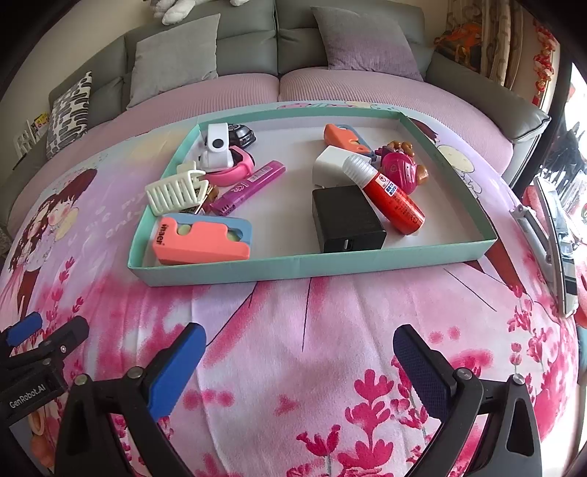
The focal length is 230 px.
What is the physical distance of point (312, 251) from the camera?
0.537 ft

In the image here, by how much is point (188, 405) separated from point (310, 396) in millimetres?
75

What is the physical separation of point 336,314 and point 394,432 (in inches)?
3.33

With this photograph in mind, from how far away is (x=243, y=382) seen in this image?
0.376 ft

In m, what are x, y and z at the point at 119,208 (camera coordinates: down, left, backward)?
(-0.063, 0.223, -0.213)

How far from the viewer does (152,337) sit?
0.128 meters

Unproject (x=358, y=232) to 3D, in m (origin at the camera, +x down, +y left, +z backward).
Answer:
(-0.017, -0.038, -0.138)

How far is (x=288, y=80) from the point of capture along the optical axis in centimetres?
57.8

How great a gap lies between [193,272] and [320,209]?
0.095 metres

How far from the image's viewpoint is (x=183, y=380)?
7.8 centimetres

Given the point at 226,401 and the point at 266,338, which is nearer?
the point at 226,401

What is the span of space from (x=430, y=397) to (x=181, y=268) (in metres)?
0.151

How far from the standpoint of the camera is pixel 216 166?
0.186 metres

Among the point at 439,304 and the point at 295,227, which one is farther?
the point at 295,227

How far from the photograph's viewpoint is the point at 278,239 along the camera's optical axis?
0.559 feet

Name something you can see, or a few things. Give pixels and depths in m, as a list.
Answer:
- red glue bottle [385, 193]: 0.152 m
- black box [347, 218]: 0.145 m
- white comb clip [172, 193]: 0.160 m
- purple marker [249, 187]: 0.190 m
- pink toy [397, 170]: 0.165 m
- teal tray [315, 264]: 0.138 m

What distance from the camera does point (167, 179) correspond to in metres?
0.156

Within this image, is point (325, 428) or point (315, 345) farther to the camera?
point (315, 345)
